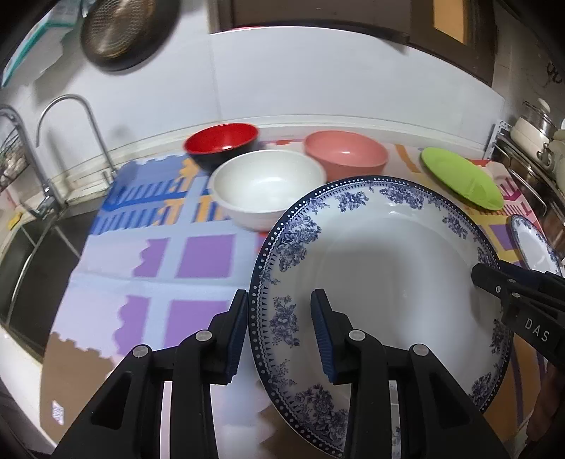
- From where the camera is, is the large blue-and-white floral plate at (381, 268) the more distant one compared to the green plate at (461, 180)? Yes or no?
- No
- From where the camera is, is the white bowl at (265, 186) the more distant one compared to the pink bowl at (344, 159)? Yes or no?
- No
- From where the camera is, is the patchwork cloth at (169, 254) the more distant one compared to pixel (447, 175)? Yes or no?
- No
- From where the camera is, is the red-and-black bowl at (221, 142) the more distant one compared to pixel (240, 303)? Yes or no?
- Yes
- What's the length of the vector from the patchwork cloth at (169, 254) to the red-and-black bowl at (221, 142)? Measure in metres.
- It comes to 0.217 m.
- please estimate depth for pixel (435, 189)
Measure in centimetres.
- 29.8 cm.
